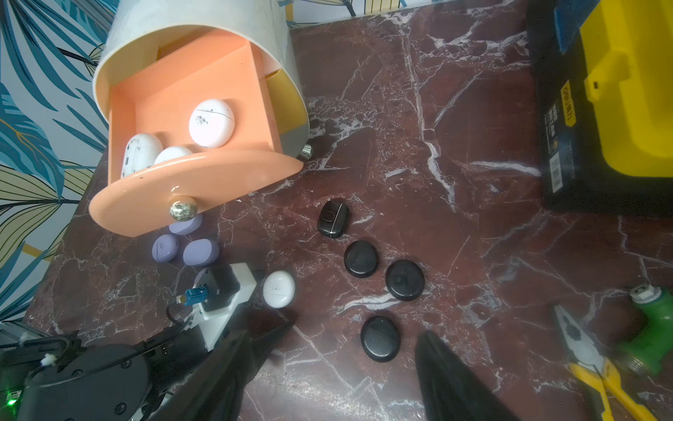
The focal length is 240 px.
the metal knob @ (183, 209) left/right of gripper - left
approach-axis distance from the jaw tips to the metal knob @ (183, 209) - 12 cm
